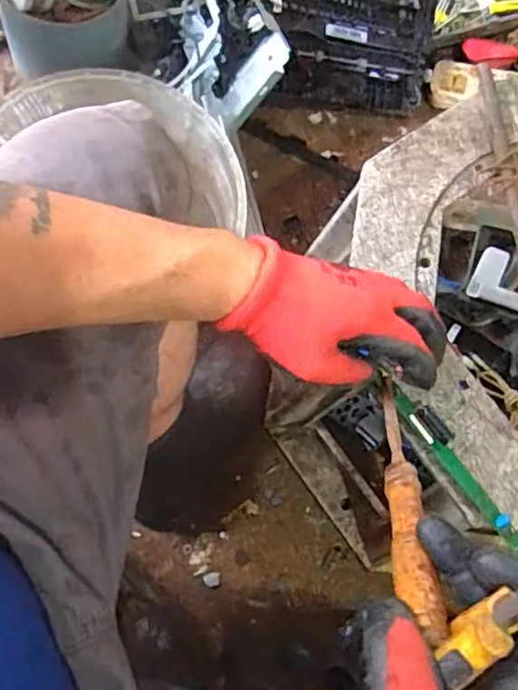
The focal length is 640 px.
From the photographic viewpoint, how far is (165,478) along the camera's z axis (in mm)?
777

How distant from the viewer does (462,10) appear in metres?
0.93

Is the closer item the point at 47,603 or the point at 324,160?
the point at 47,603

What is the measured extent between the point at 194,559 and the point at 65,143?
1.833ft

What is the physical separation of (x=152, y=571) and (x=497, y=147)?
62.4 cm

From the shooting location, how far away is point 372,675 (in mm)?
271

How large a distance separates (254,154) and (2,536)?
27.19 inches

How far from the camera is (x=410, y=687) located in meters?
0.26

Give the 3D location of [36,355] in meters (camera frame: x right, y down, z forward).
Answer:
(-0.134, 0.005, 0.409)

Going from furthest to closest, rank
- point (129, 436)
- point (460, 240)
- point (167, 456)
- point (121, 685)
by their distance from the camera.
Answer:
point (460, 240), point (167, 456), point (129, 436), point (121, 685)

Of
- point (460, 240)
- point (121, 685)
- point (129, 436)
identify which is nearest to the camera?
point (121, 685)

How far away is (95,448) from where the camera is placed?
41.9 cm

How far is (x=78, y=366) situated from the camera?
1.381 feet

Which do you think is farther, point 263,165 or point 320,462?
point 263,165

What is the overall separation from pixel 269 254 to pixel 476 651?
0.24 m

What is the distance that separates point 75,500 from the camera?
16.05 inches

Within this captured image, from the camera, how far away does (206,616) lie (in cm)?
79.0

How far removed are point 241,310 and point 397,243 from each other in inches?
7.12

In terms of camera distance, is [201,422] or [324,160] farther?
[324,160]

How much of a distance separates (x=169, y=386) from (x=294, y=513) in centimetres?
32.6

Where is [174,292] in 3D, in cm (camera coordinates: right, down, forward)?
(-4.8, -3.1, 37.3)

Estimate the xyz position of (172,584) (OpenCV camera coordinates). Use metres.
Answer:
(-0.100, 0.284, 0.805)

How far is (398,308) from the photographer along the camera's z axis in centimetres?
42.9
